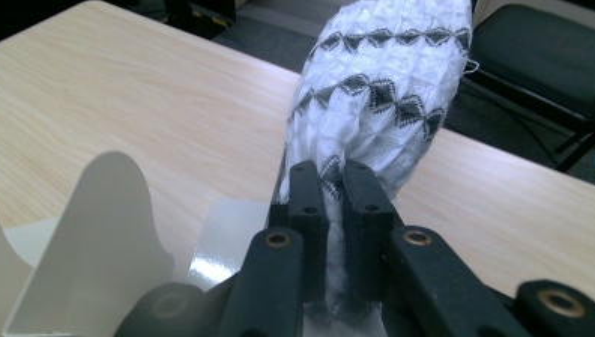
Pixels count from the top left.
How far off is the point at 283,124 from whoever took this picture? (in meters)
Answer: About 0.378 meters.
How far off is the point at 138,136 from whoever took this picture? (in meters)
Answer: About 0.368 meters.
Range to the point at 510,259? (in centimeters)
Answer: About 27.9 centimeters.
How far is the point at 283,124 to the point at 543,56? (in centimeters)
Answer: About 84.2 centimeters.
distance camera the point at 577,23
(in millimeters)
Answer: About 936 millimeters.
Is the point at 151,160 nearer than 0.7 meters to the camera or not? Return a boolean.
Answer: True
